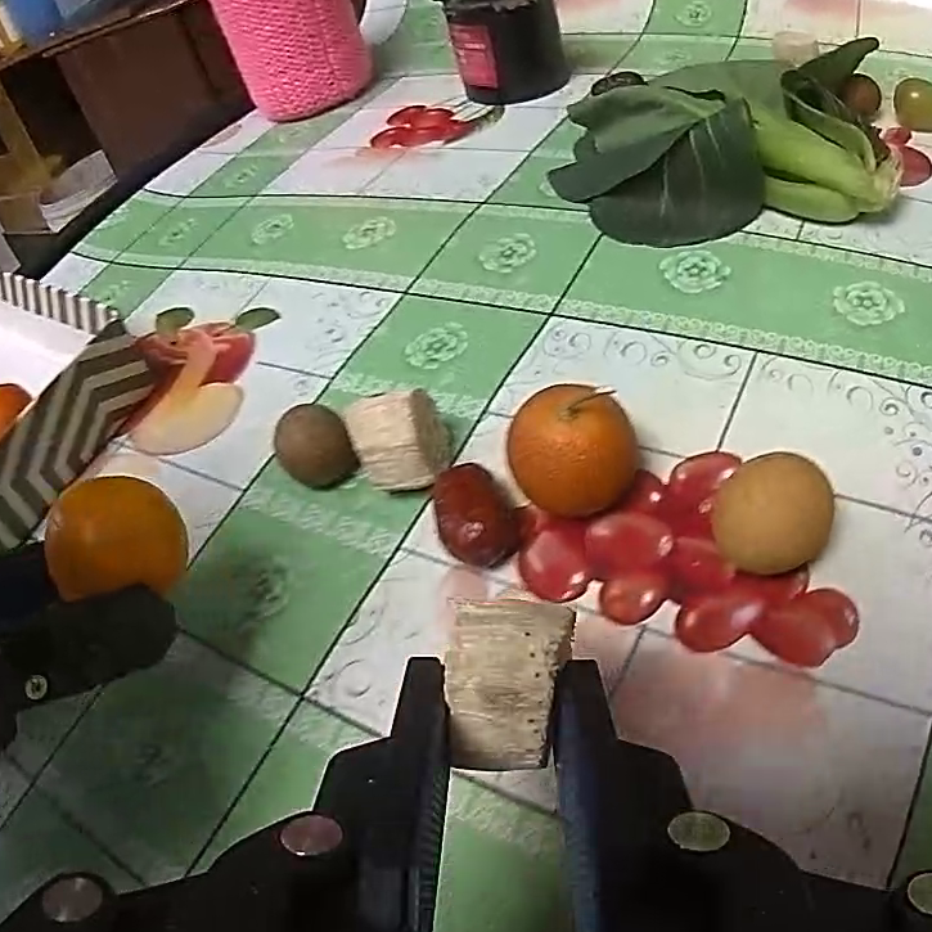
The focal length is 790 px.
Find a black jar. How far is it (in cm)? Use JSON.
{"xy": [508, 37], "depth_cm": 34.7}
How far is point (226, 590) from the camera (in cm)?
20.6
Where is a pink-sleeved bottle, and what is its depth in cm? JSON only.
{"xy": [283, 7], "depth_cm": 37.1}
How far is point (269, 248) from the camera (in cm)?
32.5
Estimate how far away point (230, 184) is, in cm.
39.0
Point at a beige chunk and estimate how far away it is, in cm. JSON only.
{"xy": [504, 679], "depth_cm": 11.7}
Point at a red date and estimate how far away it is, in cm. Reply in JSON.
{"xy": [474, 514], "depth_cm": 18.6}
